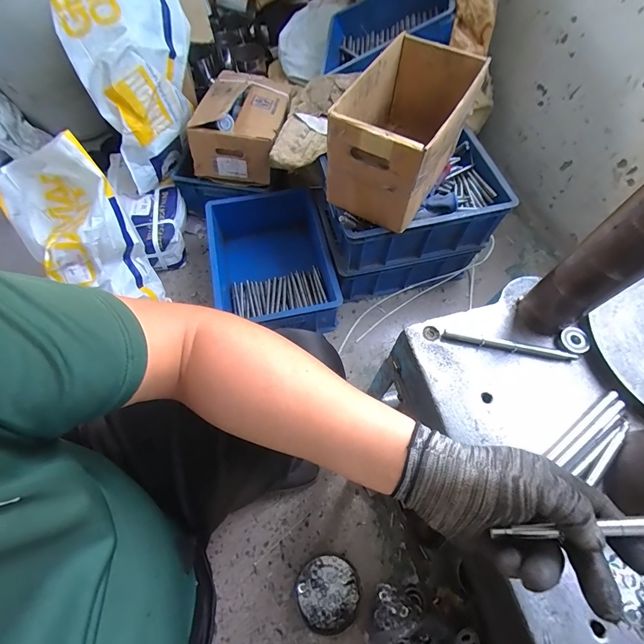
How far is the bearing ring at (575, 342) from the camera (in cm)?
44.6
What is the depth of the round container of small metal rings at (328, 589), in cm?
67.9
